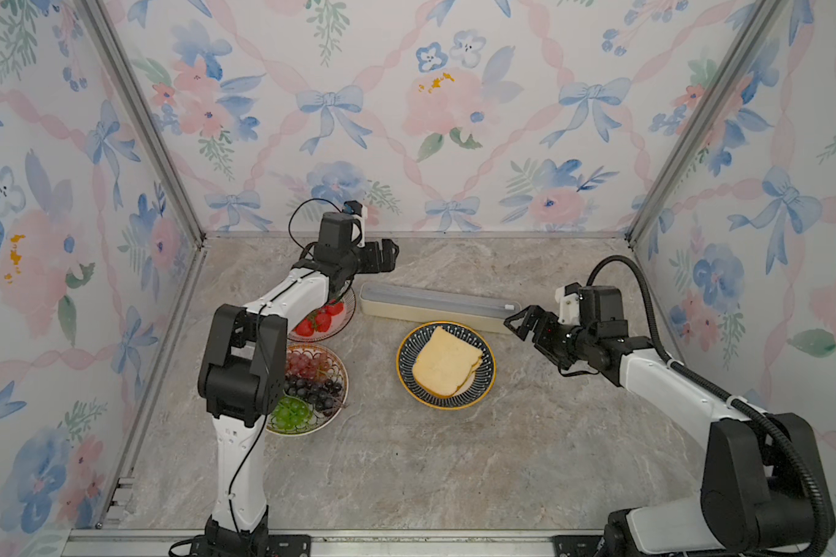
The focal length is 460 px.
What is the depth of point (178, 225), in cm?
119.0
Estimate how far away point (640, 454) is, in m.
0.875
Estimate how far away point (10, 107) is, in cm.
64.2
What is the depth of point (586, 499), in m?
0.824
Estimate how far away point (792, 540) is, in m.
0.441
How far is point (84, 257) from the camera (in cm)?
83.0
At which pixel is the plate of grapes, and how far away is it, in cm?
(319, 382), 92.9 cm
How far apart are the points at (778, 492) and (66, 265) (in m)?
1.002
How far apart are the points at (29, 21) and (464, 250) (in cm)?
95.7
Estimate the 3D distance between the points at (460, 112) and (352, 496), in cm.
81.3
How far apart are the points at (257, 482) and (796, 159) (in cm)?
102.5
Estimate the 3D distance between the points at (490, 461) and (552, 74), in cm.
78.2
